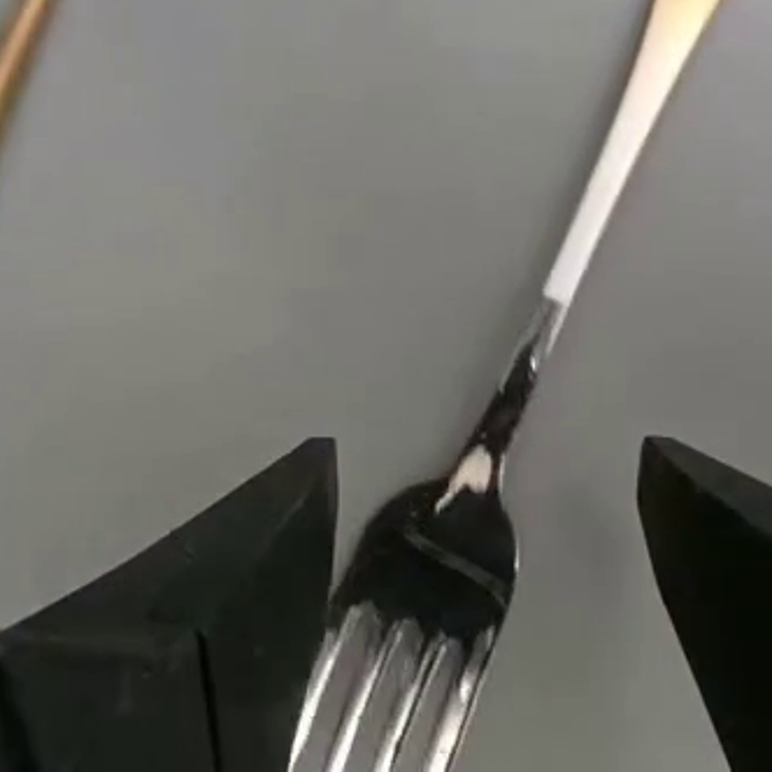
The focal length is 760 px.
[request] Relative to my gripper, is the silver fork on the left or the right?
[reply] left
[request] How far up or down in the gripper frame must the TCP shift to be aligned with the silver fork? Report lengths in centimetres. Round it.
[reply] down: 3
